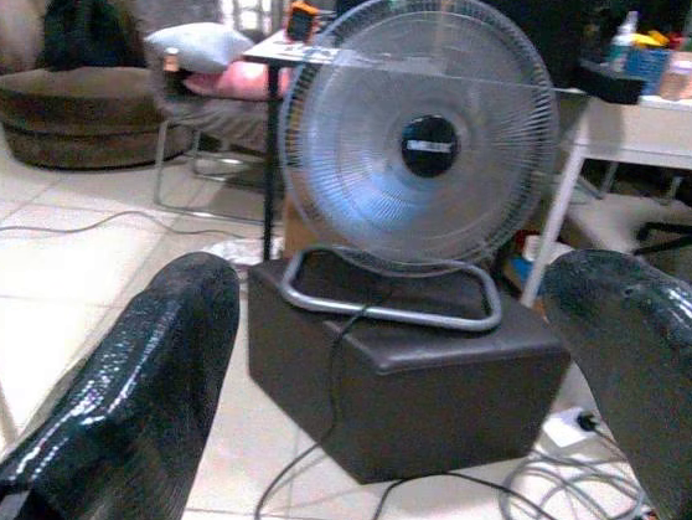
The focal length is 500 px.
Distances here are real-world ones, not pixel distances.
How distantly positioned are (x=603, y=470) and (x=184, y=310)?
1.15 m

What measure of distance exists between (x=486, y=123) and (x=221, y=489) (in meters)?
0.80

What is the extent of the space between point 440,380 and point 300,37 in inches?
32.50

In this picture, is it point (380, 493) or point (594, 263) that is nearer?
point (594, 263)

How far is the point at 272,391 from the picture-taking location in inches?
44.46

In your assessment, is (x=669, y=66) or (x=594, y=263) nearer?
(x=594, y=263)

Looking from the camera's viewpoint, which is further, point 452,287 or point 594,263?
point 452,287

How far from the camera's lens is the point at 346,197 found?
0.86m

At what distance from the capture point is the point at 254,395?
1.14 m

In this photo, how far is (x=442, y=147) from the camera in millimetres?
796

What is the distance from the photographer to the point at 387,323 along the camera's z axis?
0.90 meters

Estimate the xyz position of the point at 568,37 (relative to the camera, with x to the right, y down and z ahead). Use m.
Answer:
(0.438, -0.437, 0.960)

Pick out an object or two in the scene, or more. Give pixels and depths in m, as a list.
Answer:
- dark box (424,374): 0.852 m

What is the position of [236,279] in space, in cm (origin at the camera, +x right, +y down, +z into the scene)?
(-2.4, 0.4, 11.0)

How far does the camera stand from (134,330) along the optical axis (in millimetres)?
69

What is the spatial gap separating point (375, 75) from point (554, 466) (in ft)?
2.73

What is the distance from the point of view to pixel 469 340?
878 millimetres

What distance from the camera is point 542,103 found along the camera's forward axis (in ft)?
2.71
